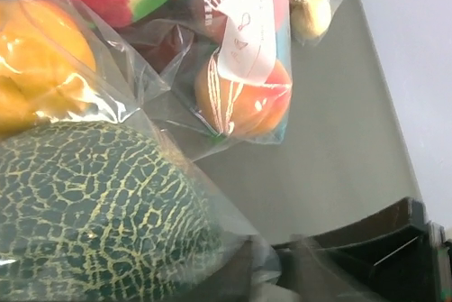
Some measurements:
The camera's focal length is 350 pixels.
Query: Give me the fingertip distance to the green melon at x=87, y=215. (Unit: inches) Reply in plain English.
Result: Estimated at 2.8 in.
